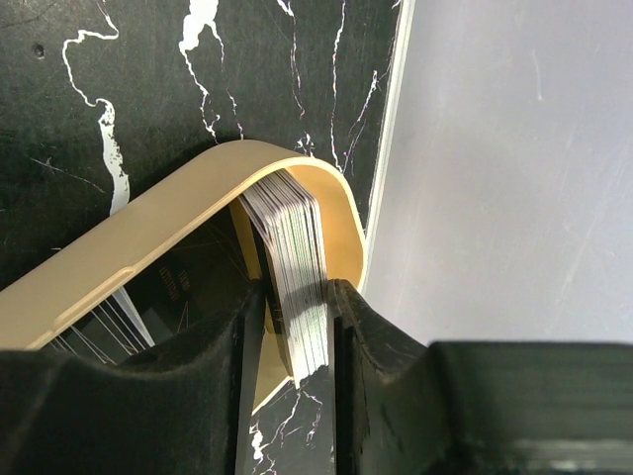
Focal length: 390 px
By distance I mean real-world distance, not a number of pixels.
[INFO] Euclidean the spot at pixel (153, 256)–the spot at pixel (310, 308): 5.7 cm.
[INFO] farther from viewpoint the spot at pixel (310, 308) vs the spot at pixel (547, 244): The spot at pixel (547, 244).
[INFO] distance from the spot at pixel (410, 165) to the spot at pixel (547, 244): 10.0 cm.
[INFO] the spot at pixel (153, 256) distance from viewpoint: 11.2 cm.
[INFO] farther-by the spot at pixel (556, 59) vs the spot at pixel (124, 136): 5.9 cm.
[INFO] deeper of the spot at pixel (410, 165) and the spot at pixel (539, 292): The spot at pixel (410, 165).
